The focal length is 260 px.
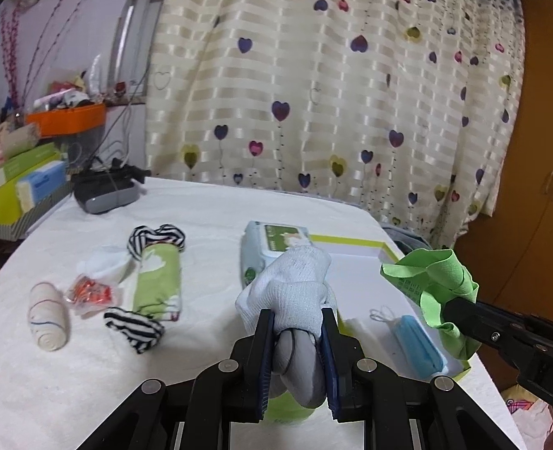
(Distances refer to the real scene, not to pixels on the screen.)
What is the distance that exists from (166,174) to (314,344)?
705mm

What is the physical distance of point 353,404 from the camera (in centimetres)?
5.8

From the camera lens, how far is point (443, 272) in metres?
0.109

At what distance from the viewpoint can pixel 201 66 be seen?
60.0 cm

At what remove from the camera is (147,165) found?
631 mm

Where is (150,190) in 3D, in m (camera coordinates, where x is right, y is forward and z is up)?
(-0.292, 0.541, 0.085)

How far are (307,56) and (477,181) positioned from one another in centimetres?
77.3

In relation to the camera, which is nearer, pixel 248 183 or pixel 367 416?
pixel 367 416

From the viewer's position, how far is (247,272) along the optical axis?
1.019 feet

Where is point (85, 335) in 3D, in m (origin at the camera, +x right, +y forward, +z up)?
(-0.215, 0.203, -0.114)

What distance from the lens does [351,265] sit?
40.9 cm

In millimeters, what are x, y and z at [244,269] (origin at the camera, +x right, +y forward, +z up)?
(-41, 324, -57)

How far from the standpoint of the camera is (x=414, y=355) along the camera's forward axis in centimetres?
23.2

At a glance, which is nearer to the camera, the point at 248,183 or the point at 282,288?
the point at 282,288

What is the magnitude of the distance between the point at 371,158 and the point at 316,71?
330mm

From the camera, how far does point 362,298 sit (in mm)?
340

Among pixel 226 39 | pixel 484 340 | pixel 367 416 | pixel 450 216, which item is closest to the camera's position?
pixel 367 416

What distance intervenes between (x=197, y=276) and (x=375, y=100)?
717 mm

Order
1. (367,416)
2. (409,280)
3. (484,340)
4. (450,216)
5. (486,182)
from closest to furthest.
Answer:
1. (367,416)
2. (484,340)
3. (409,280)
4. (486,182)
5. (450,216)

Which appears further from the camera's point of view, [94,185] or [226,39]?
[226,39]

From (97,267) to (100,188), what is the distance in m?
0.239

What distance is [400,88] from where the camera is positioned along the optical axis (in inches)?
28.68

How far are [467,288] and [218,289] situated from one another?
0.279 metres
